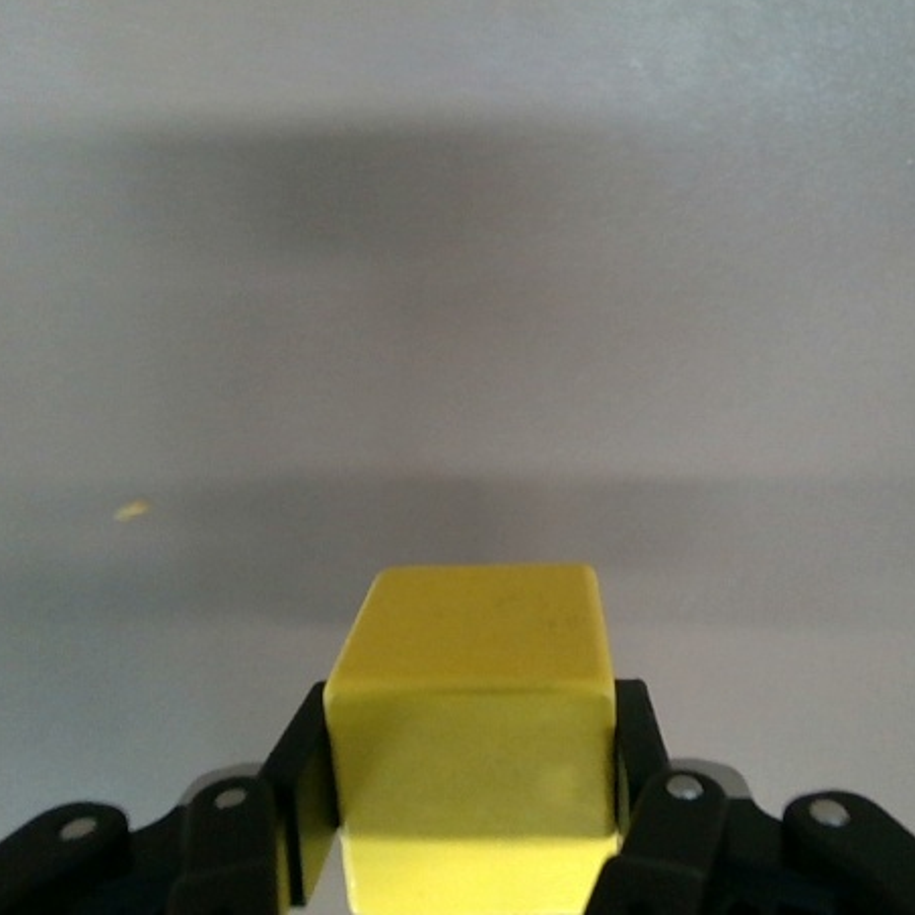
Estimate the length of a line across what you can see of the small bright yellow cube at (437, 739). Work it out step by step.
Actual size ≈ 4.8 cm
Edges: (329, 739), (613, 739)
Size in the image = 613 − 329 = 284 px
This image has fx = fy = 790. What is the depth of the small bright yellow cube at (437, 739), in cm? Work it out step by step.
Distance from the camera = focal length × actual size / size in the image = 790 × 4.8 / 284 = 13.4 cm
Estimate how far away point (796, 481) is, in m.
0.232
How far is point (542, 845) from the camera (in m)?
0.135
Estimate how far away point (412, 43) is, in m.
0.192
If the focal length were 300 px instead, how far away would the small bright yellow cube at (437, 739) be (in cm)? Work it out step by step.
Distance from the camera = focal length × actual size / size in the image = 300 × 4.8 / 284 = 5.1 cm
